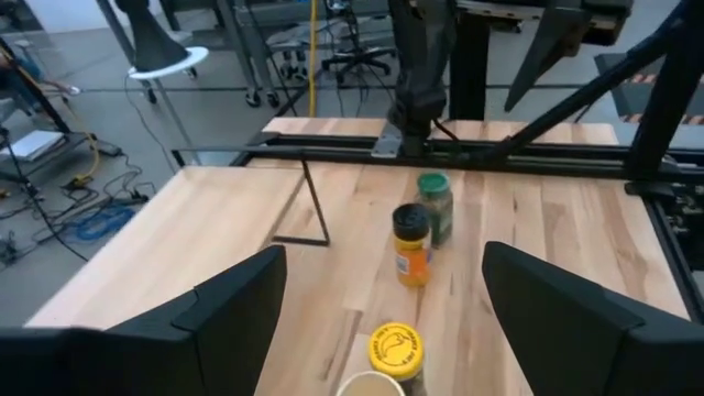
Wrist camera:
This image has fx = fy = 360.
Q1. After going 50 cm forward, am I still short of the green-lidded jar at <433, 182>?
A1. no

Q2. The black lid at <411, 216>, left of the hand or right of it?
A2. right

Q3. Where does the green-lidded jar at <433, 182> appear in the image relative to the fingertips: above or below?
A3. above

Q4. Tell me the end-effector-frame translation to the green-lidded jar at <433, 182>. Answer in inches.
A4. right by 3.7 in, down by 3.2 in, forward by 14.1 in

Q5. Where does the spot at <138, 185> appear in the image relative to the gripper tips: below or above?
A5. above

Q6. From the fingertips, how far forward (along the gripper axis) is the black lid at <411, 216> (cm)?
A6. 29.6 cm

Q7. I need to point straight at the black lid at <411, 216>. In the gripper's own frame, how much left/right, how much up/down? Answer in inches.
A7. right by 2.2 in, down by 4.1 in

